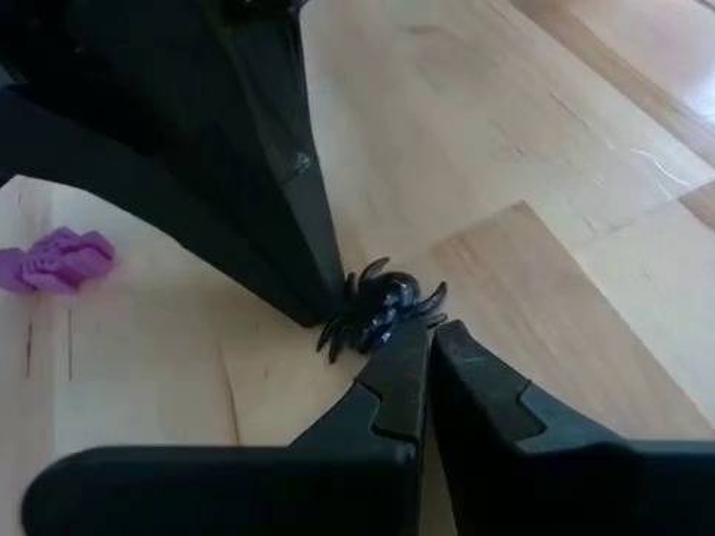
### What's the range from the camera to the spot at pixel <499, 268>? (Unit: centimeters)
11.8

### What distance is there between the spot at pixel <42, 191> and the spot at pixel <295, 285>? (Unit: centimeters)
12.9

### farther from camera: the spot at pixel <502, 203> than the spot at pixel <42, 191>?
No

### What is the distance between the camera and the spot at pixel <21, 78>? (Unit: centimeters)
8.3

### Tell me how much more distant the spot at pixel <548, 161> is than the spot at pixel <626, 340>. (Unit: centimeters)
3.0

### Estimate the camera's range to the spot at pixel <295, 285>. (Unit: centimeters)
11.3

